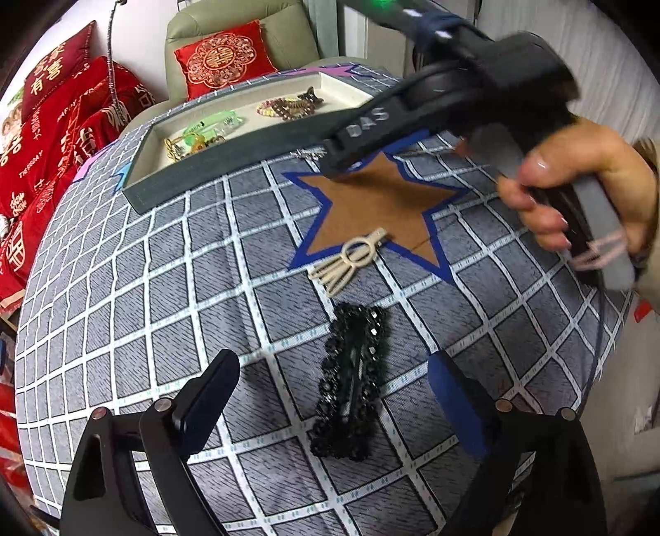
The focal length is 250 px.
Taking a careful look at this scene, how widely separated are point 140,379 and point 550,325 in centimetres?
27.2

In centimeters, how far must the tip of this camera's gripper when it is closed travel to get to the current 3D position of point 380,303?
3.6

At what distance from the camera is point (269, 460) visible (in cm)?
9.8

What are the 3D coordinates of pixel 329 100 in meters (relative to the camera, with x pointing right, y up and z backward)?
(-0.005, 0.266, -0.304)

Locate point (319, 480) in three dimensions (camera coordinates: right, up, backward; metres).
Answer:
(-0.006, -0.093, -0.093)

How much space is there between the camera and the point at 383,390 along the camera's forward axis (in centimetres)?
11.6

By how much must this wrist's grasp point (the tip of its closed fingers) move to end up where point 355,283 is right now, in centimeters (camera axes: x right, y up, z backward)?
(1.3, 3.4, -1.7)

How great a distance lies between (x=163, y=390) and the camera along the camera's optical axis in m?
0.114

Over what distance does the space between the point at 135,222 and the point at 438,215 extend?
0.899 feet

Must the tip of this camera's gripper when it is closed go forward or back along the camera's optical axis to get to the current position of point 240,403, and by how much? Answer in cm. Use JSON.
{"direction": "back", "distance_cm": 1.8}

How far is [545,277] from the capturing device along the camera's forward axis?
14.5cm

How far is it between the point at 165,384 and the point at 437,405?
0.150 metres

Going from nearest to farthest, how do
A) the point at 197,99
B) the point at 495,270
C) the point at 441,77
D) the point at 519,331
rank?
the point at 441,77 < the point at 519,331 < the point at 495,270 < the point at 197,99

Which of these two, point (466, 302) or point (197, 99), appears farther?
point (197, 99)

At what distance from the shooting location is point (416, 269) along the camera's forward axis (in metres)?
0.151

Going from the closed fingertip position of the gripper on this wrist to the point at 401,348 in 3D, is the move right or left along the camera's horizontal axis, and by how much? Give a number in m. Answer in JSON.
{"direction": "right", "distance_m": 0.036}

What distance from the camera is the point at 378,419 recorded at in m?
0.108

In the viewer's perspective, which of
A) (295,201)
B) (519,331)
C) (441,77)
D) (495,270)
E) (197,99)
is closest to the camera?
(441,77)

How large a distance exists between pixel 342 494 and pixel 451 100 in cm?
17.4

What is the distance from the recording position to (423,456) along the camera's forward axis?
97 mm

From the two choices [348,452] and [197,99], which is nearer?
[348,452]

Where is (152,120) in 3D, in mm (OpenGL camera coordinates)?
(-413, 369, -382)

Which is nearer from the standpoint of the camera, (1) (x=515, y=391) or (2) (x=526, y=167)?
(2) (x=526, y=167)

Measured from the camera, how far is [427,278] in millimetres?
147

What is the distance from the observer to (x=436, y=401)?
111 mm

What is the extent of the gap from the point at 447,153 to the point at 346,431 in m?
0.262

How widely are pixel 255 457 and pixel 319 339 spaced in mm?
71
